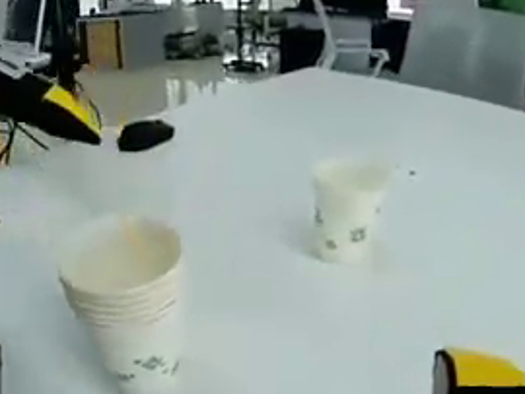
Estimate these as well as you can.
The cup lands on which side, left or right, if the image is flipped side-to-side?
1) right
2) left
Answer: 2
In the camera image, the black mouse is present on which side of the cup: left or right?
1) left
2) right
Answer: 1
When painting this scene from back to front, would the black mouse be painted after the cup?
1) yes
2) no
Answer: 2
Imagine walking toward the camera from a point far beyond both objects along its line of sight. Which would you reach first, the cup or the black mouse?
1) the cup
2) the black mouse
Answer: 2
